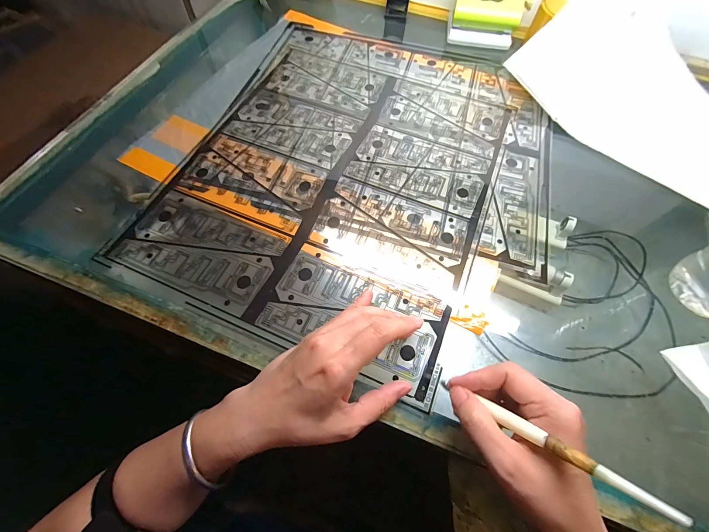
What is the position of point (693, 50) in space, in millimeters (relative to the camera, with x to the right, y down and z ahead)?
(524, -332, 477)

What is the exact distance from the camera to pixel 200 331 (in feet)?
0.92

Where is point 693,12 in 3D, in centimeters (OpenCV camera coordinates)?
(49.8, -37.2, 45.4)

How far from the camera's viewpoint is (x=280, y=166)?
0.36 m

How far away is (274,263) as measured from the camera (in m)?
0.31

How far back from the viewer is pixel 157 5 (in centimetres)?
88.4

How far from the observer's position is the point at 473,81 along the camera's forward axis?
1.474ft

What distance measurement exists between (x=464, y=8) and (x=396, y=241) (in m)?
0.41

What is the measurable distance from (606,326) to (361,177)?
43.3cm

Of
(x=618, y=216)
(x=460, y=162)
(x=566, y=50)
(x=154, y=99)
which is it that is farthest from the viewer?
(x=618, y=216)

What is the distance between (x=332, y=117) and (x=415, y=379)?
0.34 m

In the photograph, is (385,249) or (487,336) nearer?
(385,249)

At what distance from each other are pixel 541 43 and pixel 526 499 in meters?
0.51

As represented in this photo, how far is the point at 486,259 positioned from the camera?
31.4cm

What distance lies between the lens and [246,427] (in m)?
0.22

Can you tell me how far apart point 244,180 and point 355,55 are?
0.28 metres

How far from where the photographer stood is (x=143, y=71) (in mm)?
450

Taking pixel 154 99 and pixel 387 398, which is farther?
pixel 154 99

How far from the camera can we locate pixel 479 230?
330mm

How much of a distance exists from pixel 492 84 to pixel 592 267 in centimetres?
32.9

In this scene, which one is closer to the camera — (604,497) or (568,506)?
(568,506)

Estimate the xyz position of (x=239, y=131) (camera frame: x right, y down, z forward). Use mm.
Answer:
(-146, -170, 390)

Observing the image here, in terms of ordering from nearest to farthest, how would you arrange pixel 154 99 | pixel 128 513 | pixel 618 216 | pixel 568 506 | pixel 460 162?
1. pixel 568 506
2. pixel 128 513
3. pixel 460 162
4. pixel 154 99
5. pixel 618 216
